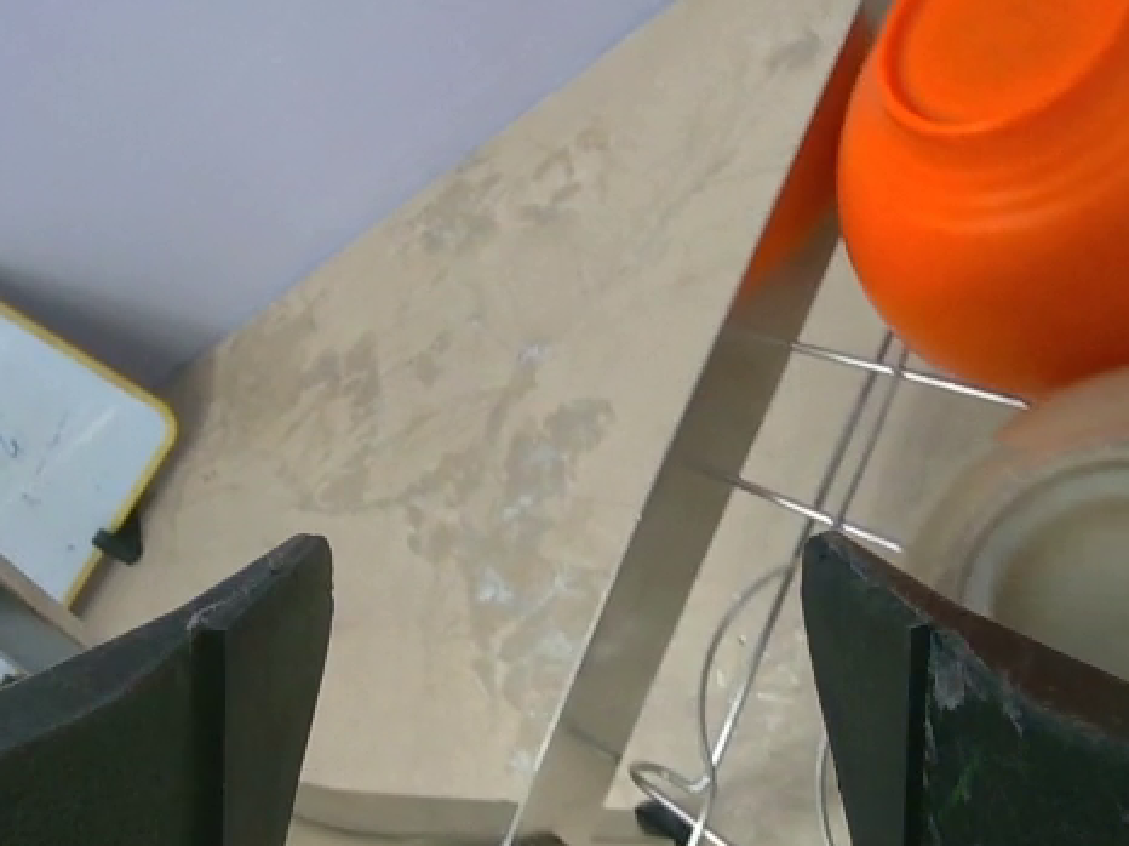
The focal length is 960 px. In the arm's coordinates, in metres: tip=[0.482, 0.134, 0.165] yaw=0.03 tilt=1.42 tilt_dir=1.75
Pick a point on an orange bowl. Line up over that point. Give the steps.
Orange bowl: pixel (1086, 149)
Where the gripper would land: (970, 699)
Offset right in the picture ≈ 0.078 m
Offset up in the picture ≈ 0.069 m
Picture right, in the arm's axes = (cos(yaw), sin(yaw)) = (cos(0.03), sin(0.03)) = (1.000, 0.030)
Picture up, in the arm's axes = (-sin(yaw), cos(yaw)) = (-0.030, 1.000)
Move = offset right × picture right + offset up × picture up = 0.078 × (1.000, 0.030) + 0.069 × (-0.030, 1.000) = (0.076, 0.071) m
Target = tip + move = (0.482, 0.134) + (0.076, 0.071) = (0.558, 0.205) m
Distance to move = √(0.076² + 0.071²) = 0.104 m
Already lined up (within 0.02 m)? 0.104 ≥ 0.02, so no
